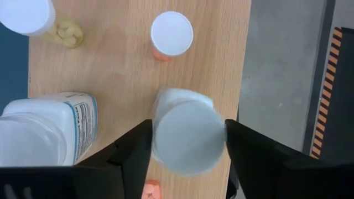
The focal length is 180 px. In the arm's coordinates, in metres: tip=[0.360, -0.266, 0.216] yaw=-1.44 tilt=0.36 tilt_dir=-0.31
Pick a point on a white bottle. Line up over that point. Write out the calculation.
White bottle: at (190, 135)
Spot straight below the gripper: (192, 128)
Gap right in the image ≈ -0.005 m
Gap up in the image ≈ -0.001 m
Image right, in the arm's axes = (cos(yaw), sin(yaw)) = (cos(-1.44), sin(-1.44)) = (0.130, -0.991)
Image up, in the arm's axes = (-sin(yaw), cos(yaw)) = (0.991, 0.130)
Move = gap right * image right + gap up * image up = -0.005 * (0.130, -0.991) + (-0.001) * (0.991, 0.130) = (-0.002, 0.005) m
New position = tip + move = (0.360, -0.266) + (-0.002, 0.005) = (0.358, -0.261) m
Distance to move = sqrt((-0.002)^2 + 0.005^2) = 0.005 m
Lined up before moving (within 0.02 m)? 0.005 < 0.02, so yes
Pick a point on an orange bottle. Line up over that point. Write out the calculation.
Orange bottle: at (171, 36)
Spot straight below the gripper: (192, 128)
Gap right in the image ≈ -0.012 m
Gap up in the image ≈ 0.055 m
Image right, in the arm's axes = (cos(yaw), sin(yaw)) = (cos(-1.44), sin(-1.44)) = (0.130, -0.991)
Image up, in the arm's axes = (-sin(yaw), cos(yaw)) = (0.991, 0.130)
Move = gap right * image right + gap up * image up = -0.012 * (0.130, -0.991) + 0.055 * (0.991, 0.130) = (0.053, 0.019) m
New position = tip + move = (0.360, -0.266) + (0.053, 0.019) = (0.413, -0.247) m
Distance to move = sqrt(0.053^2 + 0.019^2) = 0.056 m
Lined up before moving (within 0.02 m)? 0.056 >= 0.02, so no
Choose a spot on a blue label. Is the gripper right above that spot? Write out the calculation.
Blue label: at (85, 126)
Spot straight below the gripper: (192, 128)
Gap right in the image ≈ -0.072 m
Gap up in the image ≈ -0.004 m
Image right, in the arm's axes = (cos(yaw), sin(yaw)) = (cos(-1.44), sin(-1.44)) = (0.130, -0.991)
Image up, in the arm's axes = (-sin(yaw), cos(yaw)) = (0.991, 0.130)
Move = gap right * image right + gap up * image up = -0.072 * (0.130, -0.991) + (-0.004) * (0.991, 0.130) = (-0.013, 0.071) m
New position = tip + move = (0.360, -0.266) + (-0.013, 0.071) = (0.347, -0.195) m
Distance to move = sqrt((-0.013)^2 + 0.071^2) = 0.072 m
Lined up (within 0.02 m)? 0.072 >= 0.02, so no
